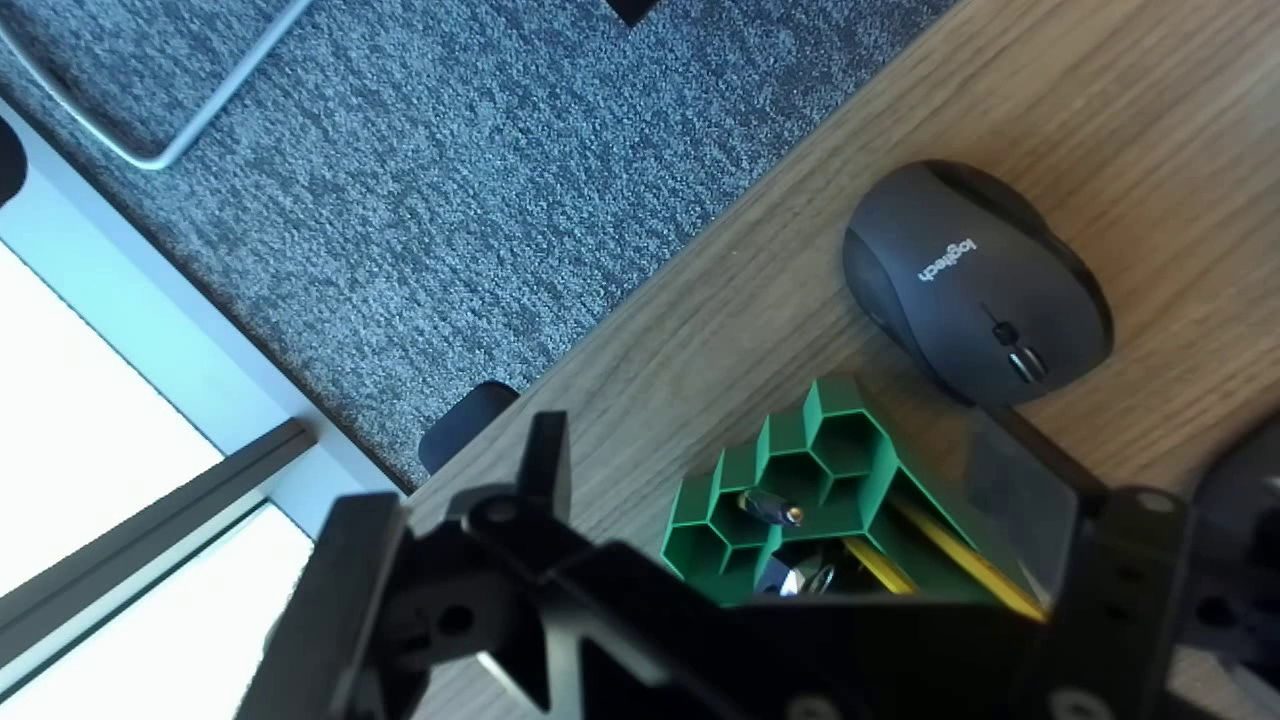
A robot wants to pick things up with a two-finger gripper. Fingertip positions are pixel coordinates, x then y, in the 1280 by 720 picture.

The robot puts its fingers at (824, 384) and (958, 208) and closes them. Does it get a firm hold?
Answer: No

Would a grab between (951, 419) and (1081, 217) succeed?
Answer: No

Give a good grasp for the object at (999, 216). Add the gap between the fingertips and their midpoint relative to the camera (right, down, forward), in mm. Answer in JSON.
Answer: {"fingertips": [[835, 299], [1078, 228]], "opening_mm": 88, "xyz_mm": [118, -36, 277]}

